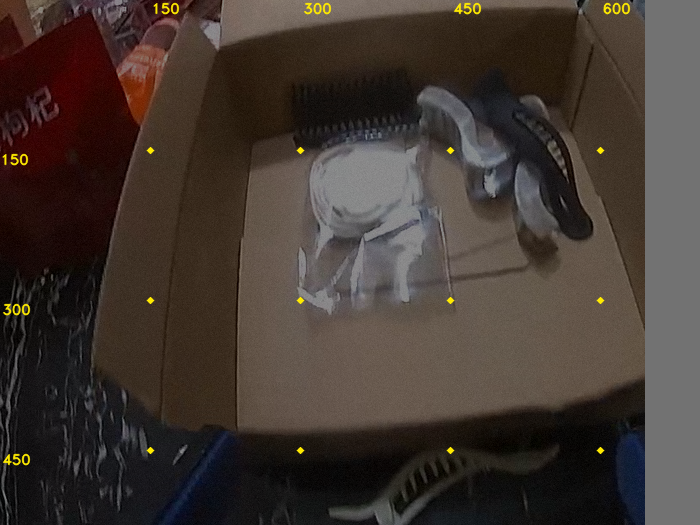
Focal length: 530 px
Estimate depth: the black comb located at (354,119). 36.5 centimeters
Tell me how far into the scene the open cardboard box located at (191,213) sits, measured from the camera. 27.1 centimeters
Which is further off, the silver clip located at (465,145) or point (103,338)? the silver clip located at (465,145)
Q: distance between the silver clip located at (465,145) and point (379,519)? 21.9 centimeters
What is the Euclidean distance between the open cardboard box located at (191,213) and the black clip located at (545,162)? 20.0 centimeters
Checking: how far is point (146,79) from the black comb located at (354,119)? 15.3 centimeters
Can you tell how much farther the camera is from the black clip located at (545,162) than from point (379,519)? 4.1 centimeters
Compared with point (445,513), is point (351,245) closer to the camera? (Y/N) N
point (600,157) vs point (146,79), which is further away point (146,79)
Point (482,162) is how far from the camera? 29.4 centimeters
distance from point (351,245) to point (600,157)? 16.8 centimeters
